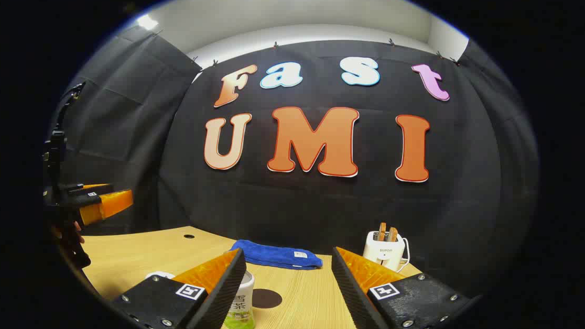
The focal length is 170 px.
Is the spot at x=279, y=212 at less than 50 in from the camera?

Yes

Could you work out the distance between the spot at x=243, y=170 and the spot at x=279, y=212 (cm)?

22.8 cm

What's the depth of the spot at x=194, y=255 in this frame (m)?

0.379 m

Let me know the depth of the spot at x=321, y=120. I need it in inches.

22.0 in

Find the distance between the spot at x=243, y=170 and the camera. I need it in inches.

24.4 in

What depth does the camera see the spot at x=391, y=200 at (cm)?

44.3 cm

